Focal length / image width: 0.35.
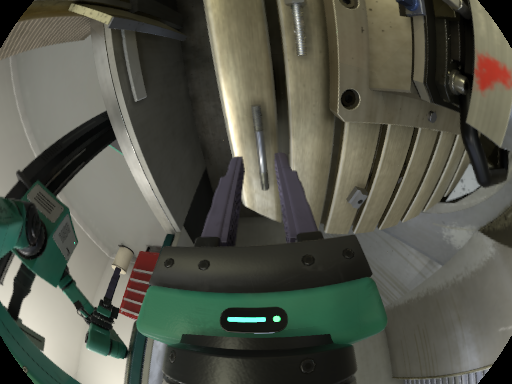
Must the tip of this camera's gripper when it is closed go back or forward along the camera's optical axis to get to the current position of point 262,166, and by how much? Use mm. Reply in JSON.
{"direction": "forward", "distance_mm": 25}

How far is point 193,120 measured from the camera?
707mm

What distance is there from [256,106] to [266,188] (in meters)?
0.097

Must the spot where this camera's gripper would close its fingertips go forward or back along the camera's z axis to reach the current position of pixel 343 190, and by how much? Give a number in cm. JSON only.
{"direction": "forward", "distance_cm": 5.8}

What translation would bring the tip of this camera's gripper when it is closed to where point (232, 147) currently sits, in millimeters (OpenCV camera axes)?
(-28, -20, 20)

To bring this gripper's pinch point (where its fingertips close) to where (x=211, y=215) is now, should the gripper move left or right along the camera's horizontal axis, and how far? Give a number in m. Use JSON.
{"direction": "left", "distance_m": 0.028}

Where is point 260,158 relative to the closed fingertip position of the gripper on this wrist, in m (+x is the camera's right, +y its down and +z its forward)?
(0.002, -0.007, 0.019)

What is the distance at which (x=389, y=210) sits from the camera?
25.5 centimetres

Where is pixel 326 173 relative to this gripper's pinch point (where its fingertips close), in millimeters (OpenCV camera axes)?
(84, 5, 40)

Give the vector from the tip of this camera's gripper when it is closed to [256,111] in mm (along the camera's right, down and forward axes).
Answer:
(-3, -46, -14)

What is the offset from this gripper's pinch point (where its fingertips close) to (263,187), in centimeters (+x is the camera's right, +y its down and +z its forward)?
(0.6, 2.3, 4.4)

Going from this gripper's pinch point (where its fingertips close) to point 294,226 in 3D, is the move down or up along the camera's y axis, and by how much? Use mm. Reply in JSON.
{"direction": "down", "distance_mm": 45}

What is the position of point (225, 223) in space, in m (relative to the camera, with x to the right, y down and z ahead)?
(-0.016, 0.017, 0.091)

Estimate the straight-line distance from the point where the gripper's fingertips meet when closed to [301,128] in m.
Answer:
0.058

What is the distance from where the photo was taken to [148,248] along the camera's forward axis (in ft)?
6.217

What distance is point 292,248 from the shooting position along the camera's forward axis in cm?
6.1

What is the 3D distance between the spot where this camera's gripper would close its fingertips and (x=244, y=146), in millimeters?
32

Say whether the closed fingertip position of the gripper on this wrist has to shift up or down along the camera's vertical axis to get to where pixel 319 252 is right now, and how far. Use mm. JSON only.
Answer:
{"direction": "down", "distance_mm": 49}
